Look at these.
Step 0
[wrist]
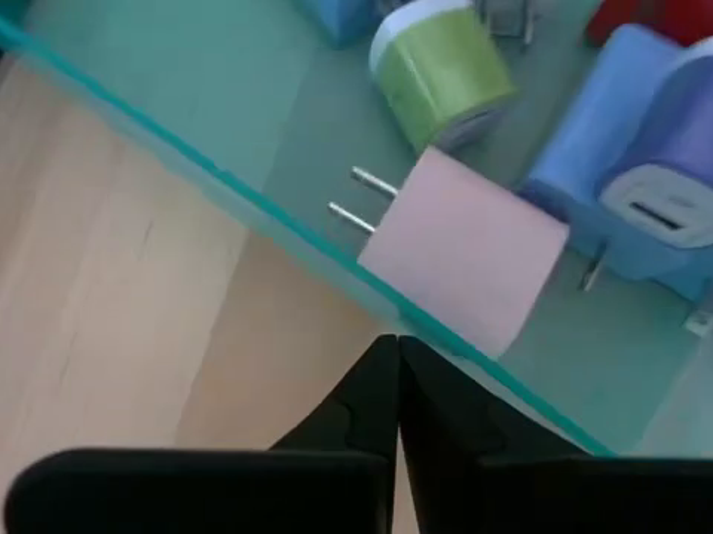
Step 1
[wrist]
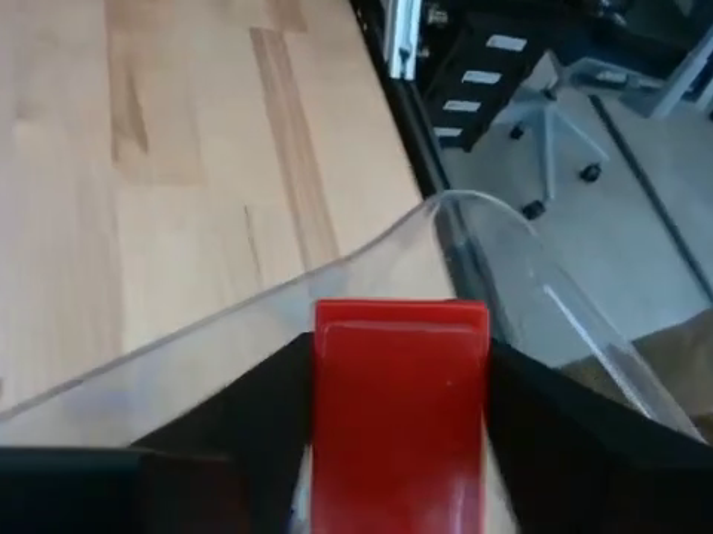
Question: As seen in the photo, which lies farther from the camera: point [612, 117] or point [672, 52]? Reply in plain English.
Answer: Point [612, 117] lies farther out.

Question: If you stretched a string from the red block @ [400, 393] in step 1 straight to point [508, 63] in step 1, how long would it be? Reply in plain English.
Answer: 52.6 cm

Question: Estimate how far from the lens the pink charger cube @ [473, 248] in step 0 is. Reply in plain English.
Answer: I'd say 11.4 cm.

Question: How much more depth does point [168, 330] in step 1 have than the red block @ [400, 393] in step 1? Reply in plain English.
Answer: Depth difference is 14.1 cm.

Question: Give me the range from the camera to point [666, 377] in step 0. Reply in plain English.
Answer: That's 14.4 cm.

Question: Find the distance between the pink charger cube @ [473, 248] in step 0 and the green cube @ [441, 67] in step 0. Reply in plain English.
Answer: ~5.2 cm

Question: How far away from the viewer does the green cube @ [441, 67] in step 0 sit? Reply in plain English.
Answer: Roughly 13.0 cm from the viewpoint.

